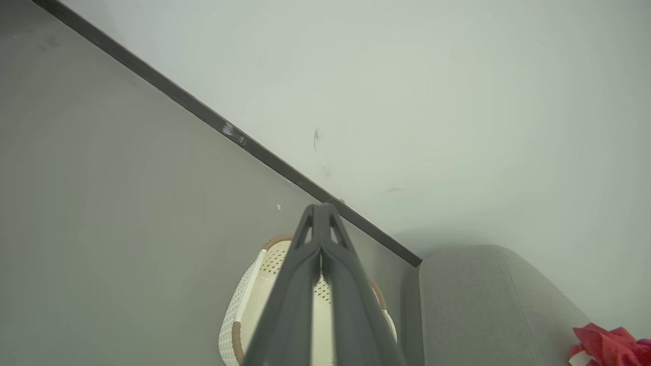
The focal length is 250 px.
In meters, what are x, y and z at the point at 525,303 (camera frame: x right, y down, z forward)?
(0.420, 0.231, 0.503)

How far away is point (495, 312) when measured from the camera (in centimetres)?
52.0

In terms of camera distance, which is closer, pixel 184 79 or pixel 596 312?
pixel 184 79

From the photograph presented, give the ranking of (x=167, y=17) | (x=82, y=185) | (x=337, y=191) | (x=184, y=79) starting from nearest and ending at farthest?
(x=82, y=185), (x=167, y=17), (x=184, y=79), (x=337, y=191)

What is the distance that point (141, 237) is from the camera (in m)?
0.466

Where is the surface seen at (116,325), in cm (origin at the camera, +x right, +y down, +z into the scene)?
(-34.0, 21.1, 37.7)

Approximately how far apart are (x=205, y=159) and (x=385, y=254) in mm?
679

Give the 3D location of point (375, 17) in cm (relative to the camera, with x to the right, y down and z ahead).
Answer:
(9.2, -34.0, 46.1)

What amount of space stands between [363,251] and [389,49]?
60.5 centimetres

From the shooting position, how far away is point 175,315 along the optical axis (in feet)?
1.428

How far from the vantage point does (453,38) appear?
0.455m

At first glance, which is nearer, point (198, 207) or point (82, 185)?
point (82, 185)

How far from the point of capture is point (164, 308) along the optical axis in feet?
1.414

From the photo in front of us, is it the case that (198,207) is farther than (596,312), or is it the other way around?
(596,312)

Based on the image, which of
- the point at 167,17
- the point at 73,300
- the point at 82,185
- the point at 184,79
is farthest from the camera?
the point at 184,79

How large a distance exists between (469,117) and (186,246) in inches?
26.74

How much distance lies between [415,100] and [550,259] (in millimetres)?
743

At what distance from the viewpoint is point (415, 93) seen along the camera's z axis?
0.542 metres

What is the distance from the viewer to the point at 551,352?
1.399 ft

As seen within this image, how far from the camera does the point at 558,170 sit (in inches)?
22.95

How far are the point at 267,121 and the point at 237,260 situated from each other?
0.374 metres

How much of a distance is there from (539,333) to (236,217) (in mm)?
694

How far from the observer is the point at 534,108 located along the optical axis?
504 mm
